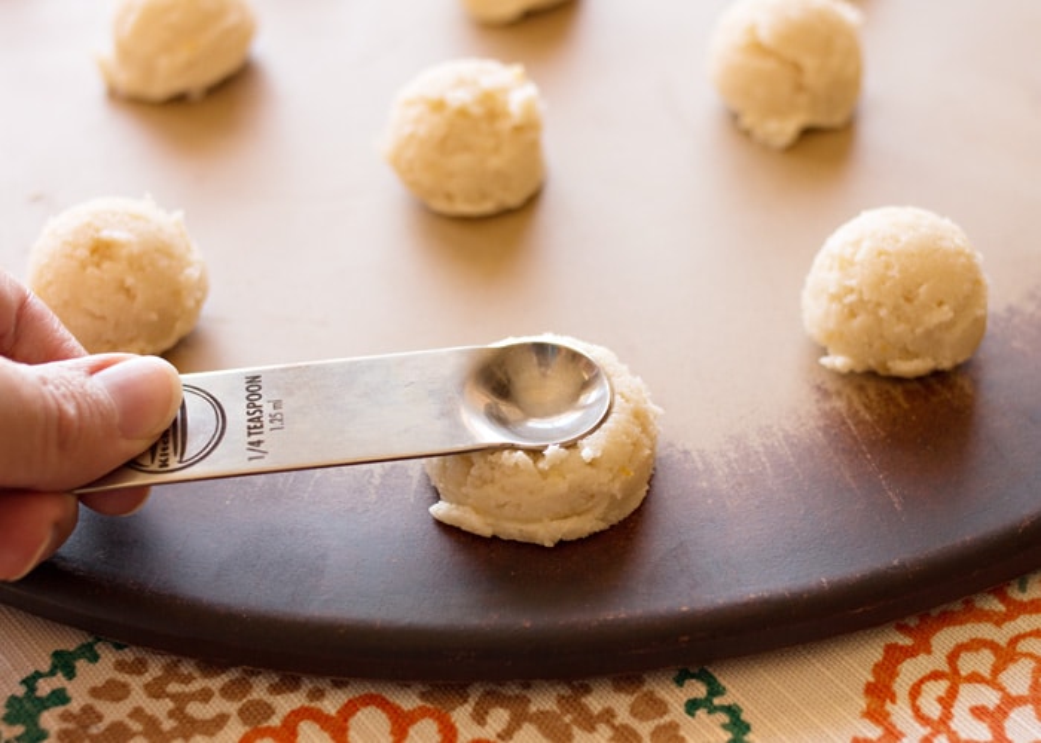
How wide is the cookie dough ball @ x=558, y=471, so I know how far to open the claw?
roughly 33 mm

Need depth of the metal measuring spoon from the camera.
roughly 245 mm

Roughly how far is the cookie dough ball @ x=558, y=471 from the metal measuring spoon @ x=375, y=412 in the actual scene?
roughly 27 mm

